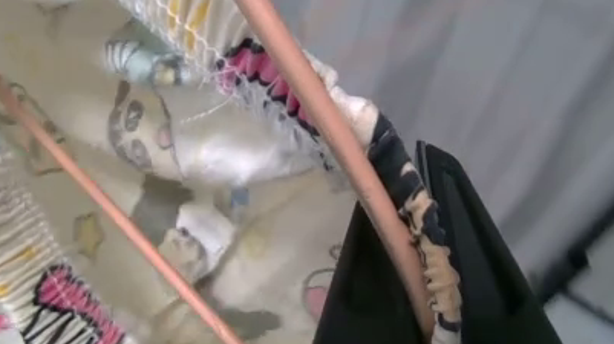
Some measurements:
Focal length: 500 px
sensor-to-surface at (506, 3) distance: 1.09 m
measured depth of the surface at (420, 16): 1.20 m
lens-to-surface at (536, 176) distance: 1.22 m
true distance the surface at (420, 16) to the surface at (408, 89): 0.20 m
the surface at (408, 89) observed depth: 1.33 m
depth of the surface at (437, 92): 1.30 m
